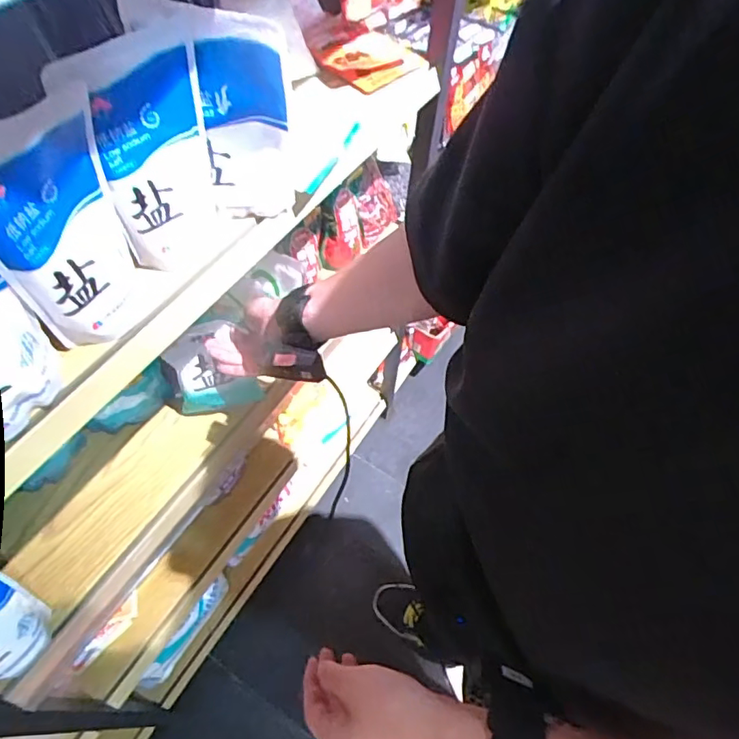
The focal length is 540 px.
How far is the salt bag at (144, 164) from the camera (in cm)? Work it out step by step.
Edge pixels: (64, 57), (179, 268)
Real size ≈ 20.1 cm
Size in pixels = √((179 − 64)² + (268 − 57)²) = 240 px
Distance = focal length × real size ÷ size in pixels = 540 × 20.1 ÷ 240 = 45.2 cm
